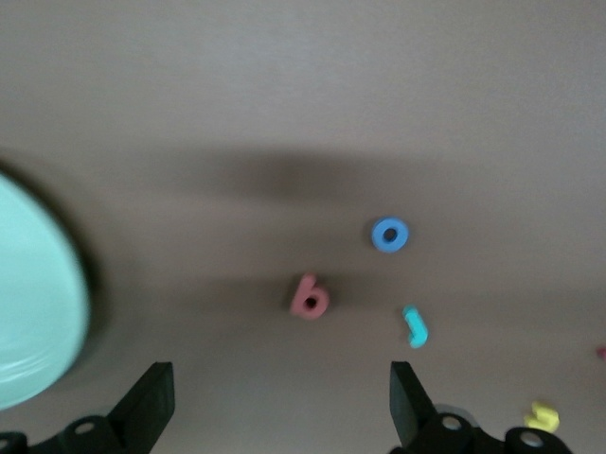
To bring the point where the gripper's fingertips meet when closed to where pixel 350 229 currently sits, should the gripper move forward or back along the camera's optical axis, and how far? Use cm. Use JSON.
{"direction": "forward", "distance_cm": 10.1}

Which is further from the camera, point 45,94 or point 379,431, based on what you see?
point 379,431

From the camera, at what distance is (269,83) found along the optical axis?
0.761 feet

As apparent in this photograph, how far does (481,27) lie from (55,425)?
17.29 inches

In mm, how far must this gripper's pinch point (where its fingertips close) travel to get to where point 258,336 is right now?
129

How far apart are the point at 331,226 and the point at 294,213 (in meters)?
0.028

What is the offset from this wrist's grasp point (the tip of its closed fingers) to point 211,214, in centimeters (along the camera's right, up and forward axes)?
(-5.6, 7.4, 9.3)

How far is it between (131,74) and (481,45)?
0.221m

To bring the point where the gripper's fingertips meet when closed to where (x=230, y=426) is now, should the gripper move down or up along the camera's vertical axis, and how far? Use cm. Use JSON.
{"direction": "down", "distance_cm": 10.7}

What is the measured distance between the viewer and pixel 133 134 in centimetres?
23.8

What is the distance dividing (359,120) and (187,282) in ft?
0.552

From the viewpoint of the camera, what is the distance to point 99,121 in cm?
23.4

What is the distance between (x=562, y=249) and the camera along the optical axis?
0.277 metres

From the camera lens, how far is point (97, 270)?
0.265m

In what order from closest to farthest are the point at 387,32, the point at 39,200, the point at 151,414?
the point at 151,414 < the point at 387,32 < the point at 39,200

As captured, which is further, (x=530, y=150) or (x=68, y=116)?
(x=530, y=150)

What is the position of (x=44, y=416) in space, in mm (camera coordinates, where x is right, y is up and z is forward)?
(-218, -155, 303)

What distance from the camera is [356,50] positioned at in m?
0.228

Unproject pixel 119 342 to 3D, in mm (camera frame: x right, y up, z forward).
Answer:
(-145, -87, 285)

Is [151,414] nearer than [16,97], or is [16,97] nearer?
[151,414]

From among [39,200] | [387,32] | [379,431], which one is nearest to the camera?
[387,32]

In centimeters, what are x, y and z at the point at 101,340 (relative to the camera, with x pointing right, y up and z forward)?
(-15.8, -8.5, 28.3)

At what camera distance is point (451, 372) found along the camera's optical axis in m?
0.309

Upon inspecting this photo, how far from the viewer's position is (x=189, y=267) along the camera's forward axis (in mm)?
268

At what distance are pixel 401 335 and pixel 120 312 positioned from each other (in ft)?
0.718

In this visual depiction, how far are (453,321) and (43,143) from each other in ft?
1.056

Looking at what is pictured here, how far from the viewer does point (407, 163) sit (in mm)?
252
